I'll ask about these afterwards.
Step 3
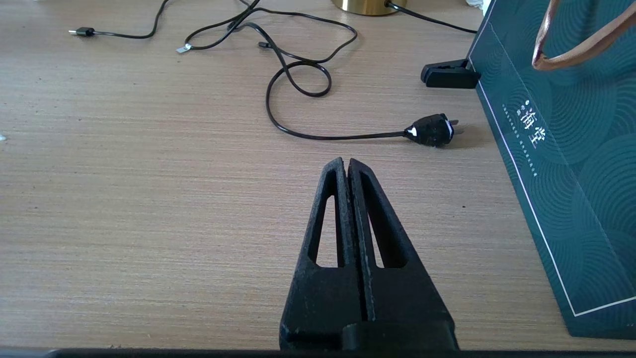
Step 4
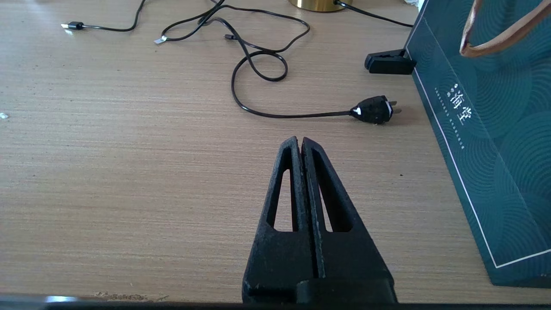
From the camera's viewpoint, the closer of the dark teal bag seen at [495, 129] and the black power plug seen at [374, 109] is the dark teal bag.
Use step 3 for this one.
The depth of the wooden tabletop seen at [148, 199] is 0.293 m.
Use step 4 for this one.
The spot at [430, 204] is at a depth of 0.288 m.
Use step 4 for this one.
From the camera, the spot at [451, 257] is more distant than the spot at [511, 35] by 0.079 m.
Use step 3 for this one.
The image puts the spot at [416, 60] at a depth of 0.437 m.
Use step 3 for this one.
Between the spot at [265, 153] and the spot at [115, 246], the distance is 0.157 m.
